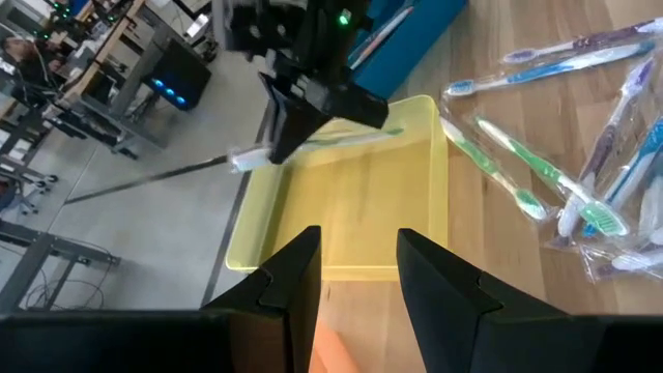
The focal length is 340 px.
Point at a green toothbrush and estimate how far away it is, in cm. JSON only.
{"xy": [597, 212], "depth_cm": 25.8}
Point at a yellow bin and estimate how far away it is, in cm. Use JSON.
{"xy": [365, 191], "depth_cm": 43.5}
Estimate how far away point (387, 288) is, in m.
0.351
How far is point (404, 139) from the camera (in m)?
0.426
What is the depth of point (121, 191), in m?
3.540
